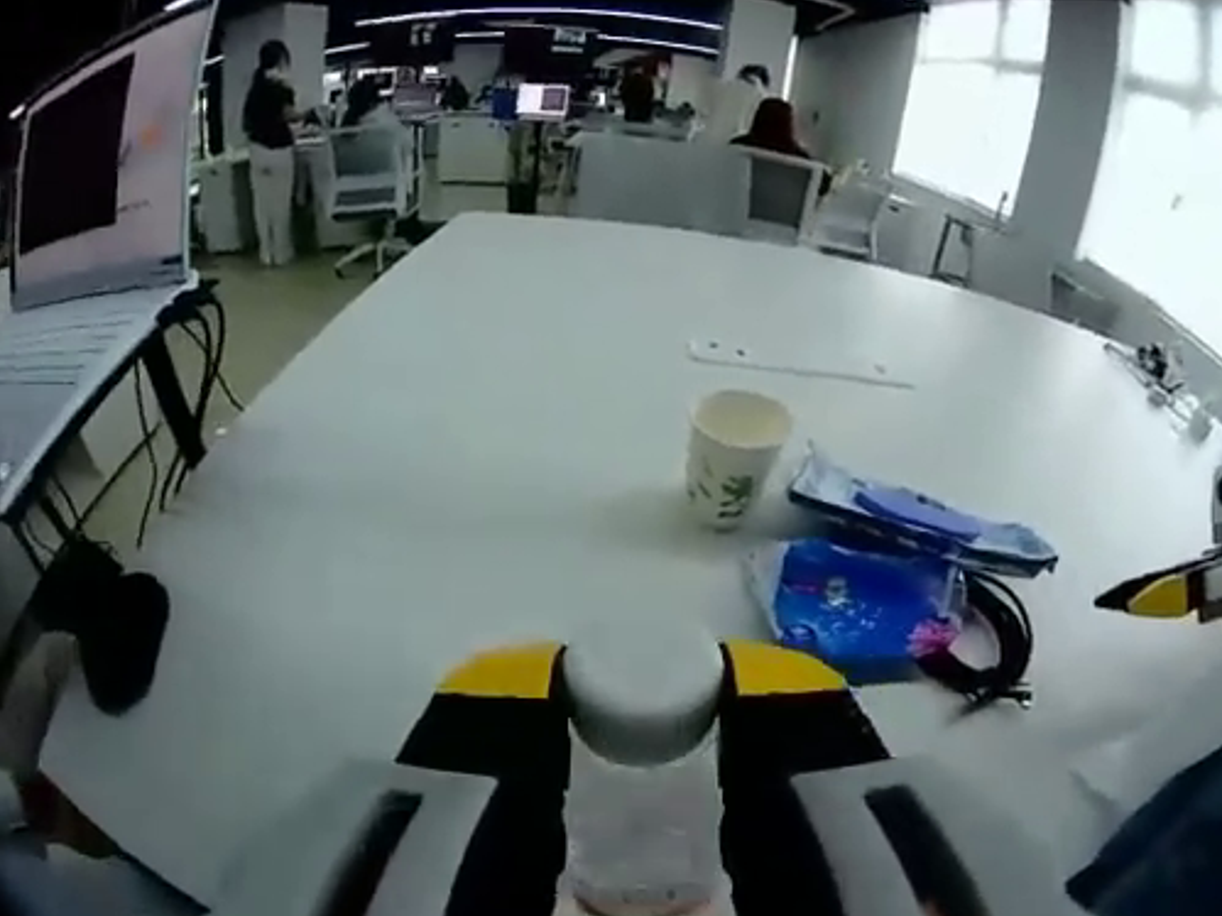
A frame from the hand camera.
Once the picture is rotated 180 degrees, which would have the larger top-origin y pixel value, the paper cup or the white cap at (640, 682)?
a: the white cap b: the paper cup
Answer:
b
If a portrait-mode effect kept the foreground crisp and blurred the background, which of the paper cup or the white cap at (640, 682) would end up blurrier?
a: the paper cup b: the white cap
Answer:
a
